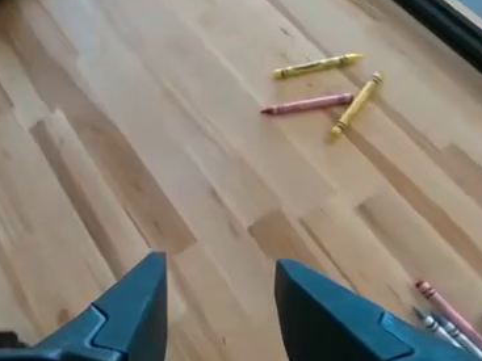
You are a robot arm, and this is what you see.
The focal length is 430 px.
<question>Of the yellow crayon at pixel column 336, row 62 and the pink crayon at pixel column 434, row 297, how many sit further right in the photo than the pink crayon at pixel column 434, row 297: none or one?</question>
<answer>None.</answer>
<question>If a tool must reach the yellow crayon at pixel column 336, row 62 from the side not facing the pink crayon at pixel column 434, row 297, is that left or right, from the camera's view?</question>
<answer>Left.</answer>
